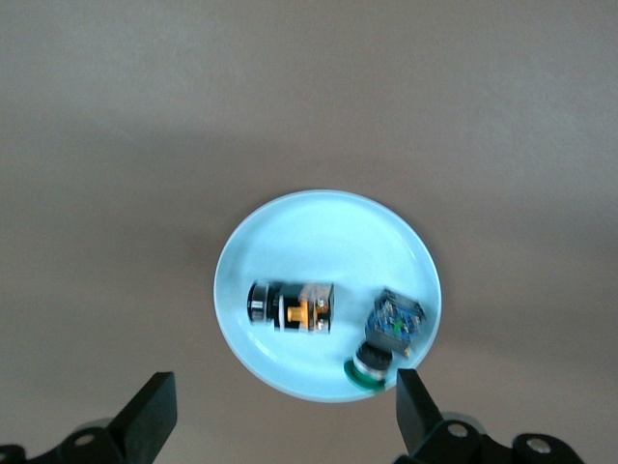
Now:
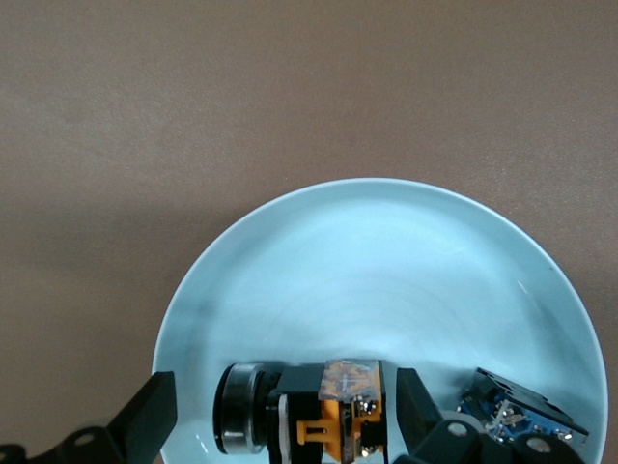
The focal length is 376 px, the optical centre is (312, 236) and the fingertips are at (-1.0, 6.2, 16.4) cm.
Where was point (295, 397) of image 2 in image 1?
[287, 299]
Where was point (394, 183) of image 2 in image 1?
[342, 193]
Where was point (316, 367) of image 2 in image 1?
[299, 285]
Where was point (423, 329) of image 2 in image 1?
[356, 267]
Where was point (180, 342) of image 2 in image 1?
[228, 270]
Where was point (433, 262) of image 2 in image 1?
[362, 232]
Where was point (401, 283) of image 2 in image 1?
[345, 243]
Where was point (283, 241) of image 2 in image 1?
[282, 218]
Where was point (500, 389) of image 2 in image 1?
[389, 298]
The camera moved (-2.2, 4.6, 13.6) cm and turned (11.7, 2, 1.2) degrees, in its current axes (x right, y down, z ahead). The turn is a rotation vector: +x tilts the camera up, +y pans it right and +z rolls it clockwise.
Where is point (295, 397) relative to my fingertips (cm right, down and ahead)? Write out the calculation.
Same point in image 1: (287, 299)
Lens distortion: small
With the camera's turn undone = (287, 299) rotated by (-11.7, -2, -1.2) degrees = (274, 383)
Disparity in x = 274 − 295 = -21 px
Pixels from centre = 274 − 312 = -38 px
Depth = (focal length × move right − pixels from centre × move ahead) ÷ disparity = (376 × (-2.2) − (-38) × 13.6) ÷ (-21) = (-827.2 − (-516.8)) ÷ (-21) = -310.4 ÷ (-21) = 14.8 cm
Right of the camera = (x − centre x) × depth ÷ focal length = (295 − 312) × 14.8 ÷ 376 = -0.7 cm
Down from the camera = (y − centre y) × depth ÷ focal length = (397 − 236) × 14.8 ÷ 376 = 6.3 cm
Offset = (right, down, depth) − fingertips = (-0.7, 6.3, 14.8) − (-1.0, 6.2, 16.4) = (0.3, 0.1, -1.6) cm
Between the fingers? yes
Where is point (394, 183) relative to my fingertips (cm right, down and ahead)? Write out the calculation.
Same point in image 1: (342, 193)
Lens distortion: small
With the camera's turn undone = (342, 193) rotated by (-11.7, -2, -1.2) degrees = (329, 270)
Disparity in y = 270 − 183 = 87 px
Pixels from centre = 270 − 236 = 34 px
Depth = (focal length × move down − pixels from centre × move ahead) ÷ disparity = (376 × 4.6 − 34 × 13.6) ÷ 87 = (1729.6 − 462.4) ÷ 87 = 1267.2 ÷ 87 = 14.6 cm
Right of the camera = (x − centre x) × depth ÷ focal length = (394 − 312) × 14.6 ÷ 376 = 3.2 cm
Down from the camera = (y − centre y) × depth ÷ focal length = (183 − 236) × 14.6 ÷ 376 = -2.1 cm
Offset = (right, down, depth) − fingertips = (3.2, -2.1, 14.6) − (-1.0, 6.2, 16.4) = (4.2, -8.3, -1.8) cm
Between the fingers? no
